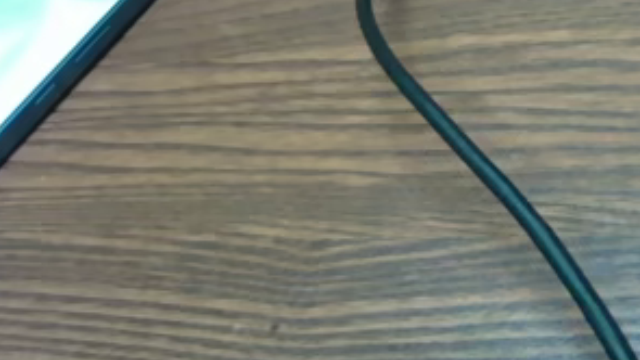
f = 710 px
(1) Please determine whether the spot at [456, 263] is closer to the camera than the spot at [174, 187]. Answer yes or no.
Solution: yes
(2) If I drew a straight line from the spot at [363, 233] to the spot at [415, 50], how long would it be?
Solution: 66 millimeters
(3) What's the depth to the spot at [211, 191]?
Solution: 216 millimeters
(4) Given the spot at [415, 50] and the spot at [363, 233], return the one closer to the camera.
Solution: the spot at [363, 233]
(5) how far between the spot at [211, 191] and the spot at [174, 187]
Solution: 14 millimeters
